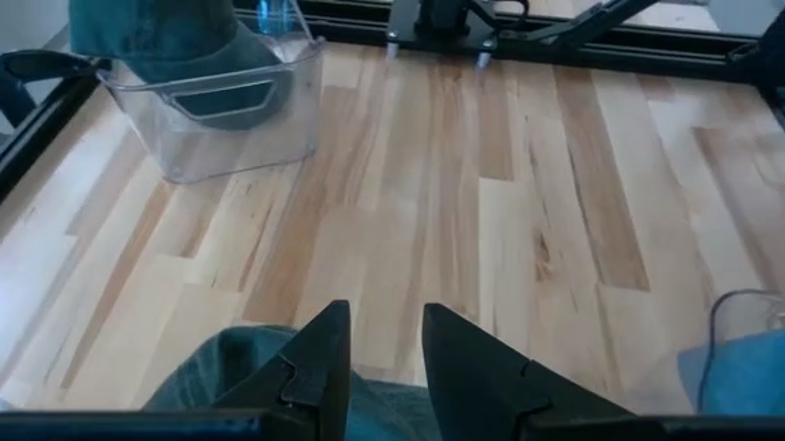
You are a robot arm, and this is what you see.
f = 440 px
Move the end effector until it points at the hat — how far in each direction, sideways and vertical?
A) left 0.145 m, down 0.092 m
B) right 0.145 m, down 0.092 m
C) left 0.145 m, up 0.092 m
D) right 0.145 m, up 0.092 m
C
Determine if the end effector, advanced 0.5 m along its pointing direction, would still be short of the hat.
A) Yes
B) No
B
